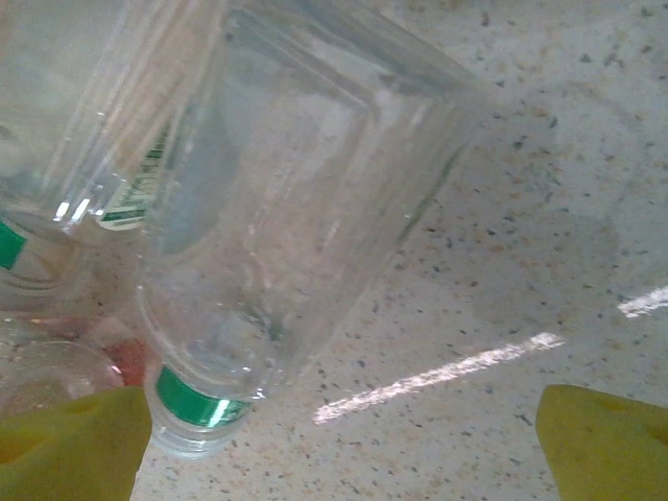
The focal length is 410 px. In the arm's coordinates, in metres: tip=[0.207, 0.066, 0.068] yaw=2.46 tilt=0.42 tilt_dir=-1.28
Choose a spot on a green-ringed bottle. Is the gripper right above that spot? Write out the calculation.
Green-ringed bottle: at (283, 209)
Going straight down, the gripper lands at: (398, 314)
Error right in the picture ~ -0.008 m
Error up in the picture ~ 0.045 m
Picture right, in the arm's axes = (cos(yaw), sin(yaw)) = (cos(2.46), sin(2.46)) = (-0.777, 0.630)
Picture up, in the arm's axes = (-sin(yaw), cos(yaw)) = (-0.630, -0.777)
Move = error right * picture right + error up * picture up = -0.008 * (-0.777, 0.630) + 0.045 * (-0.630, -0.777) = (-0.022, -0.040) m
New position = tip + move = (0.207, 0.066) + (-0.022, -0.040) = (0.185, 0.026) m
Length of the move = sqrt((-0.022)**2 + (-0.040)**2) = 0.046 m
Lined up (within 0.02 m)? 0.046 >= 0.02, so no
